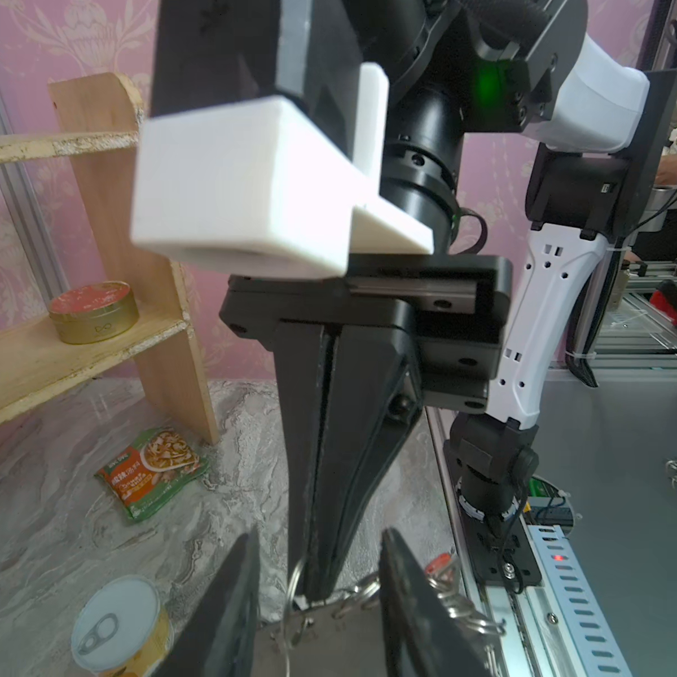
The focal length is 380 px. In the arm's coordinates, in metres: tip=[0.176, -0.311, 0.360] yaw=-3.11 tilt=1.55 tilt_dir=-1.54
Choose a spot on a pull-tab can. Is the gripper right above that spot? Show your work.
Pull-tab can: pixel (122, 627)
Where the gripper would land: (316, 552)
Gap right in the image ≈ -0.193 m
Gap up in the image ≈ 0.132 m, ignoring height (the point only appears below the landing spot because of the viewpoint)
Image right, in the arm's axes = (cos(yaw), sin(yaw)) = (cos(-3.11), sin(-3.11)) = (-1.000, -0.032)
Image up, in the arm's axes = (-sin(yaw), cos(yaw)) = (0.032, -1.000)
Move = gap right × image right + gap up × image up = -0.193 × (-1.000, -0.032) + 0.132 × (0.032, -1.000) = (0.197, -0.126) m
New position = tip + move = (0.176, -0.311) + (0.197, -0.126) = (0.373, -0.437) m
Length of the move = √(0.197² + (-0.126)²) = 0.234 m
Lined up (within 0.02 m)? 0.234 ≥ 0.02, so no
